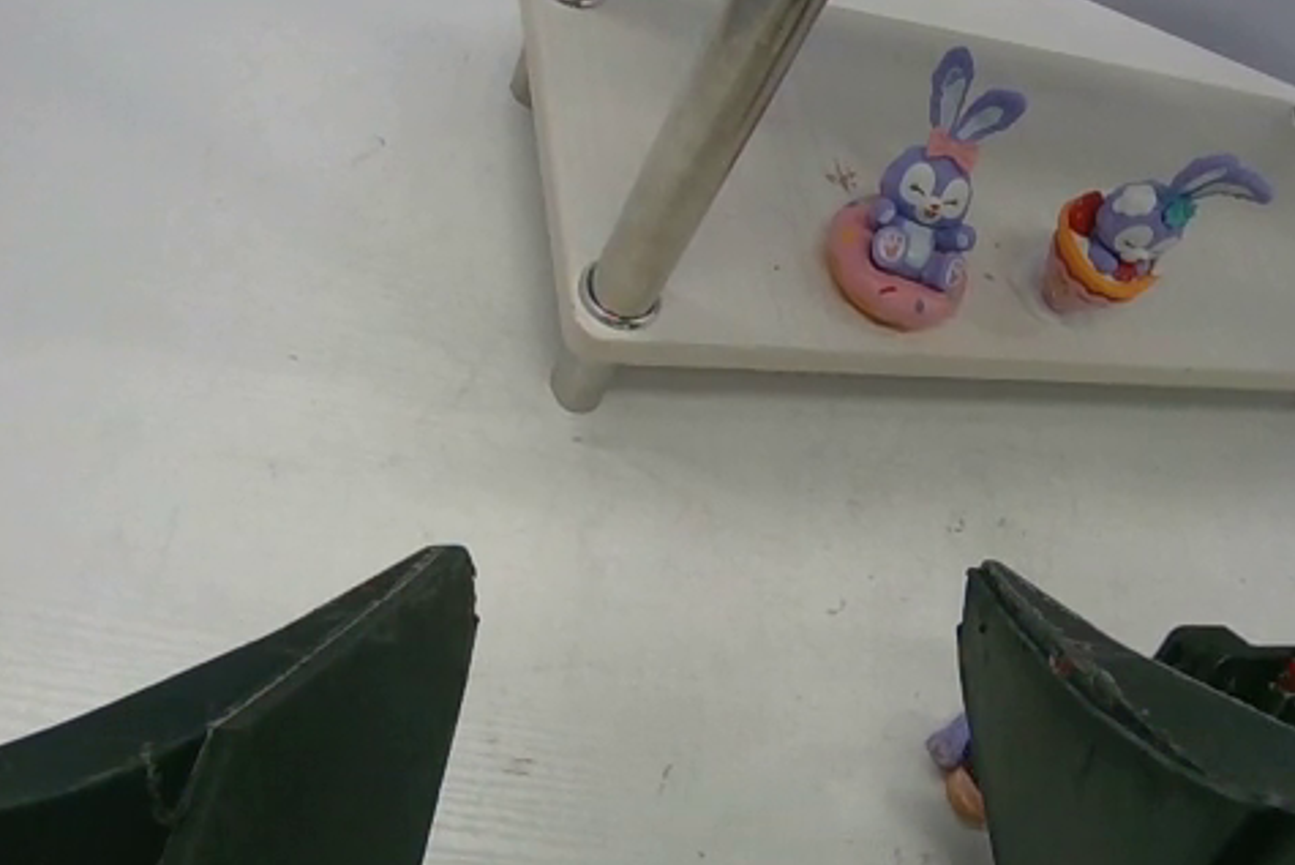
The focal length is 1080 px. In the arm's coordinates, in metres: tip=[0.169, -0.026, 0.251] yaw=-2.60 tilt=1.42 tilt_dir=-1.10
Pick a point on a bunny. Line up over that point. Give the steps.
Bunny: pixel (1146, 214)
Where the gripper would land: (449, 851)
Offset right in the picture ≈ 0.211 m
Offset up in the picture ≈ 0.229 m
Picture right, in the arm's axes = (cos(yaw), sin(yaw)) = (cos(-2.60), sin(-2.60)) = (-0.857, -0.516)
Picture up, in the arm's axes = (-sin(yaw), cos(yaw)) = (0.516, -0.857)
Move = offset right × picture right + offset up × picture up = 0.211 × (-0.857, -0.516) + 0.229 × (0.516, -0.857) = (-0.063, -0.305) m
New position = tip + move = (0.169, -0.026) + (-0.063, -0.305) = (0.106, -0.331) m
Distance to move = √((-0.063)² + (-0.305)²) = 0.311 m
Lined up before moving (within 0.02 m)? 0.311 ≥ 0.02, so no
